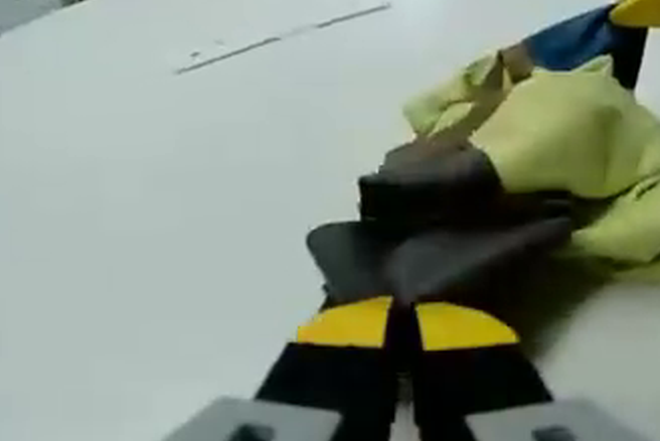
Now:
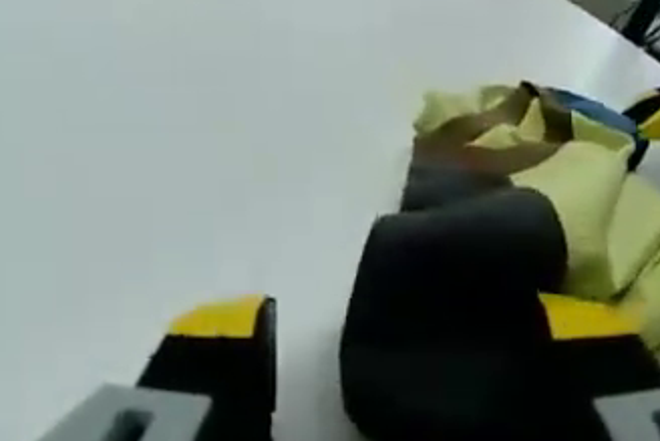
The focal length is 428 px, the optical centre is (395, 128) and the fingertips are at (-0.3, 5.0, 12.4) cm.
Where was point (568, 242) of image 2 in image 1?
[504, 175]
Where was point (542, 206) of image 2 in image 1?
[477, 155]
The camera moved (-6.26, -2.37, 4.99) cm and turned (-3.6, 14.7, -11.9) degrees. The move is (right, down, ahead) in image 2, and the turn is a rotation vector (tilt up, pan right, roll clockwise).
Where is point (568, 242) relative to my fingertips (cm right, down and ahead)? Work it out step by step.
Same point in image 1: (504, 175)
Lens distortion: noticeable, but triangulation still works here
Without the rotation = (504, 175) rotated by (3.6, -14.7, 11.9) degrees = (384, 157)
Parallax in x = 384 - 568 = -184 px
Pixels from centre = 384 - 395 = -11 px
Depth = (focal length · move right - pixels from centre · move ahead) / parallax = (428 · (-6.26) - (-11) · 4.99) / (-184) = (-2679.28 - (-54.89)) / (-184) = -2624.39 / (-184) = 14.3 cm
Right of the camera ≈ 6.3 cm
Down from the camera ≈ 4.2 cm
Offset = (right, down, depth) - fingertips = (6.3, 4.2, 14.3) - (-0.3, 5.0, 12.4) = (6.6, -0.8, 1.9) cm
Between the fingers? no
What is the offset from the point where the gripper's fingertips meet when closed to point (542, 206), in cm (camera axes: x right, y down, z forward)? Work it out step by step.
Same point in image 1: (477, 155)
Lens distortion: small
Without the rotation = (477, 155) rotated by (3.6, -14.7, 11.9) degrees = (362, 133)
Parallax in x = 362 - 542 = -180 px
Pixels from centre = 362 - 395 = -33 px
Depth = (focal length · move right - pixels from centre · move ahead) / parallax = (428 · (-6.26) - (-33) · 4.99) / (-180) = (-2679.28 - (-164.67)) / (-180) = -2514.61 / (-180) = 14.0 cm
Right of the camera ≈ 5.1 cm
Down from the camera ≈ 2.7 cm
Offset = (right, down, depth) - fingertips = (5.1, 2.7, 14.0) - (-0.3, 5.0, 12.4) = (5.4, -2.3, 1.6) cm
Between the fingers? no
